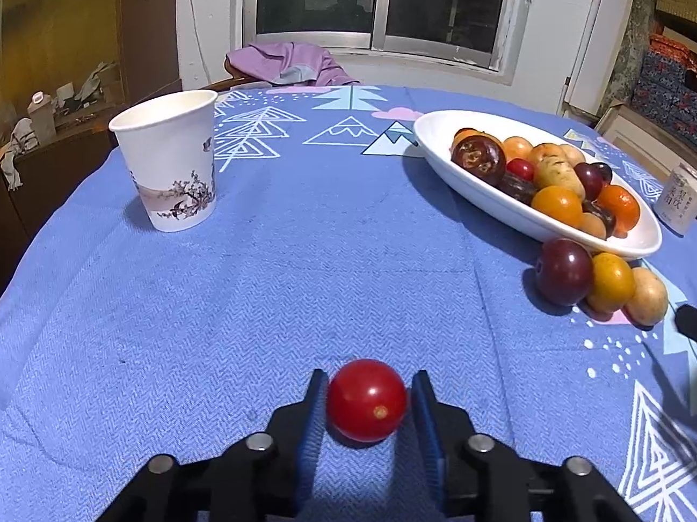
Input: Does the paper cup or the red cherry tomato sit farther from the camera?
A: the paper cup
B: the red cherry tomato
Output: A: the paper cup
Input: To pick up the red cherry tomato, how wide is it across?
A: 6.0 cm
B: 2.8 cm
Output: B: 2.8 cm
